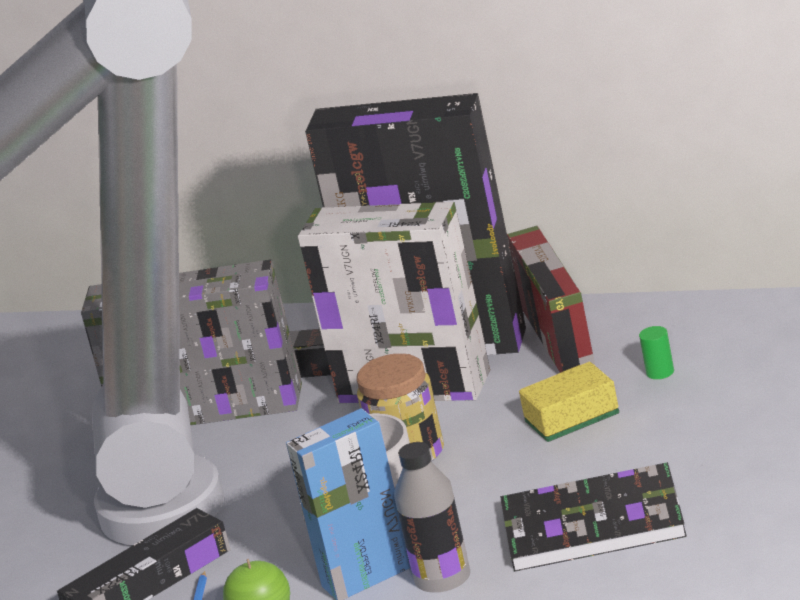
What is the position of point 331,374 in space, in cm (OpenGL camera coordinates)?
(-7.4, -8.0, -342.8)

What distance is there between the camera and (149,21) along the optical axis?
3.011 metres

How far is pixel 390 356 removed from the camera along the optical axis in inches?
129.88

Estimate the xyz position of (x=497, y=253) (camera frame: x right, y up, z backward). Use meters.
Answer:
(0.104, 0.050, -3.406)

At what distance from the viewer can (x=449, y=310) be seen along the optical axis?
3343mm

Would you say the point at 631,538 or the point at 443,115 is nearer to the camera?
the point at 631,538

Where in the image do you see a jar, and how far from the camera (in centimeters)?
[402,396], 325.2 centimeters

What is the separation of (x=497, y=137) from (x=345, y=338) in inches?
15.46

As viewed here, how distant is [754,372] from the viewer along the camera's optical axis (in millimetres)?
3331

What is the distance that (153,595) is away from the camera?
10.428 feet

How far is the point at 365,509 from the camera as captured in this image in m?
3.082

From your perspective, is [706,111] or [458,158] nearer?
[458,158]

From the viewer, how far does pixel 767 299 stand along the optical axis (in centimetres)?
346.0

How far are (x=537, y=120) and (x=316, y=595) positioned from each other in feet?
2.479

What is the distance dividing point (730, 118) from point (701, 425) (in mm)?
460

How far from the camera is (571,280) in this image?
337.6 cm

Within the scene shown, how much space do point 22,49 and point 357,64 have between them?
16.47 inches

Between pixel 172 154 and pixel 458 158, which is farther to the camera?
pixel 458 158
